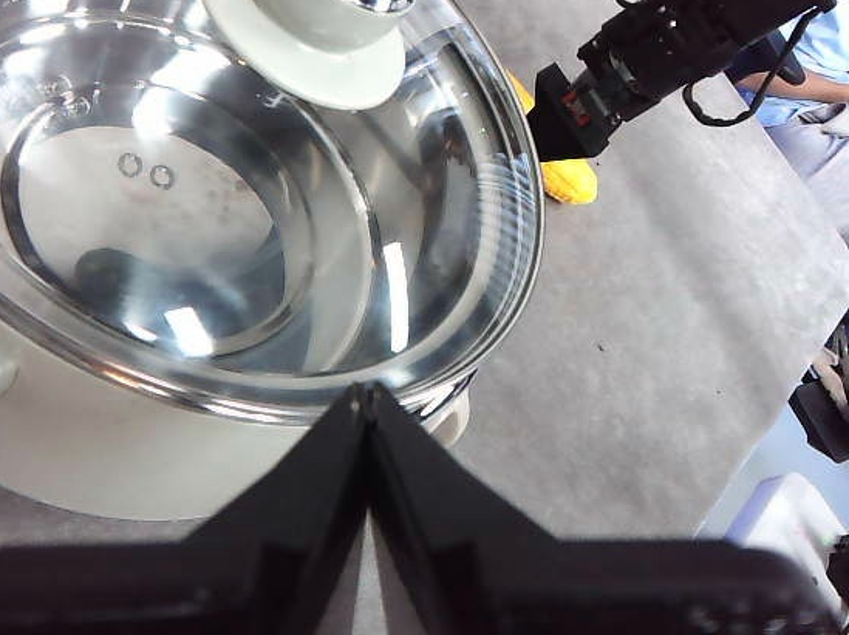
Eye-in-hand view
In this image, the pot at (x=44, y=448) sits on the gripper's left.
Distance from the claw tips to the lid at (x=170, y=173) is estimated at 21.2 centimeters.
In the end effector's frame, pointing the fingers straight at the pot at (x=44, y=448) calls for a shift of 9.0 centimeters to the left and 4.6 centimeters down.
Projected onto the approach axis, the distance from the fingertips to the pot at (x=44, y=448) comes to 5.2 centimeters.
